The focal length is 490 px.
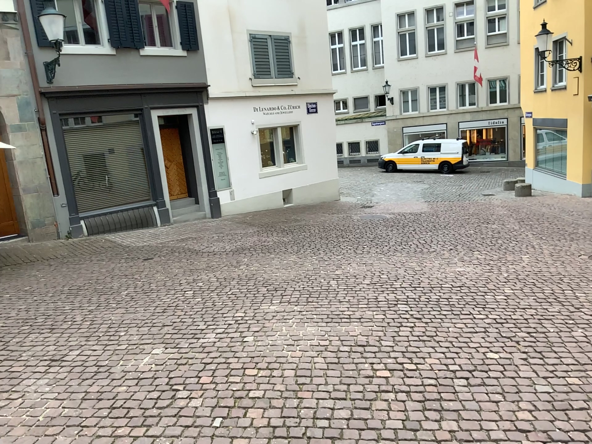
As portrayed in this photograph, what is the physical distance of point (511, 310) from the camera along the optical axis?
15.4ft

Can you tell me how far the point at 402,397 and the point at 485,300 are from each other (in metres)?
2.33

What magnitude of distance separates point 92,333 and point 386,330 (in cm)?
266

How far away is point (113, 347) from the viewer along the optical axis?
4.13 meters

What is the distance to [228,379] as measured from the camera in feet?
11.1

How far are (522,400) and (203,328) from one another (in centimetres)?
266

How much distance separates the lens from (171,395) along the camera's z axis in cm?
320

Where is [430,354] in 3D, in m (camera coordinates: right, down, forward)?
(1.05, 1.00, 3.73)

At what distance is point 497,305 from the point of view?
4.84m

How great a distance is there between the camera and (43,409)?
306 centimetres

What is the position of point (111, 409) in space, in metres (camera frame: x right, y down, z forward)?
(-1.11, 1.16, 3.04)

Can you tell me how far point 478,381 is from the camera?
10.7ft

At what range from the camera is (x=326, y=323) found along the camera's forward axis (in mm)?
4461

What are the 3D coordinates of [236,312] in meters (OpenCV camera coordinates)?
(-0.55, 0.90, 4.91)

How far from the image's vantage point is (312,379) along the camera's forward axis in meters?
3.35
